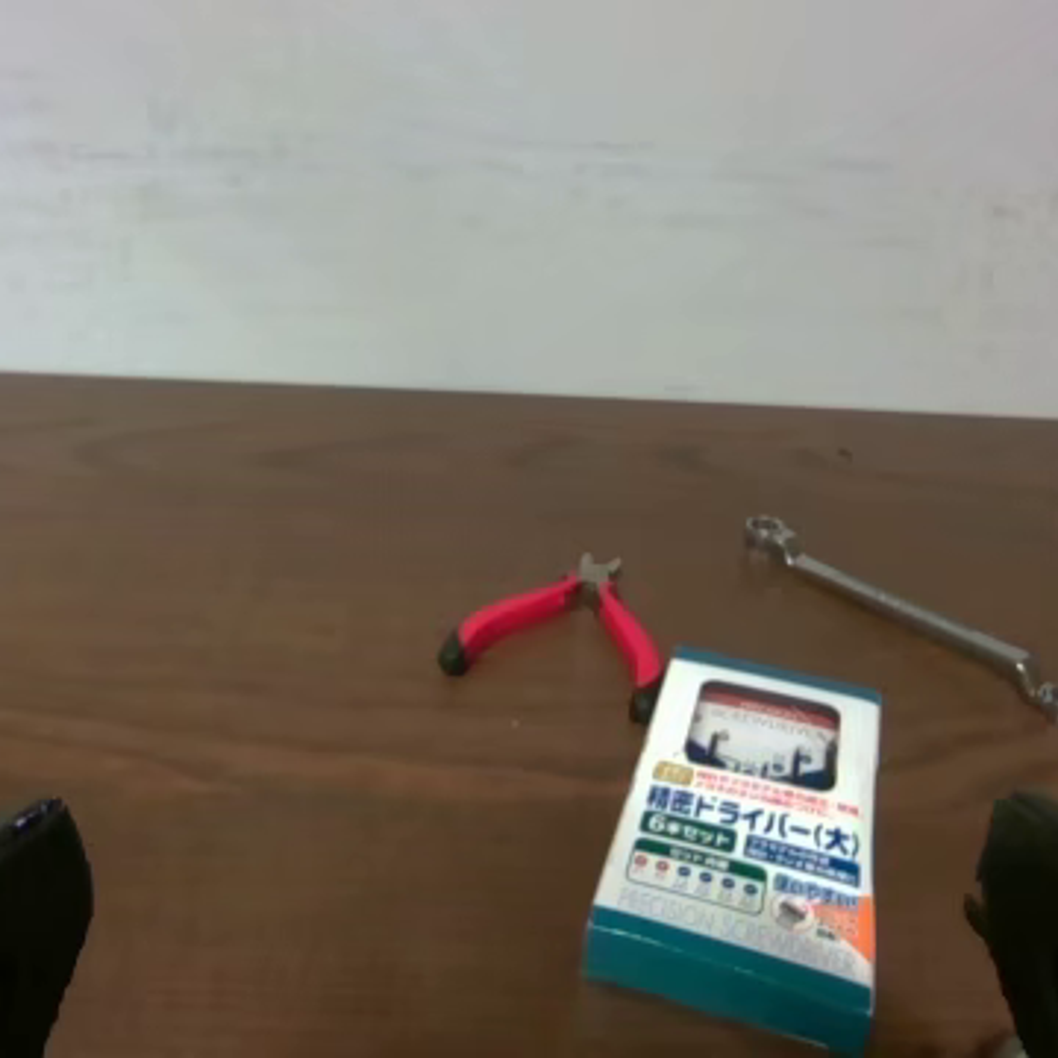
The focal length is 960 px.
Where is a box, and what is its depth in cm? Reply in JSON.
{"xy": [742, 839], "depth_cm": 28.4}
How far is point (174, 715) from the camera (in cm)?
35.3
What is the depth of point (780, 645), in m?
0.403
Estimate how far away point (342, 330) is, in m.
0.597
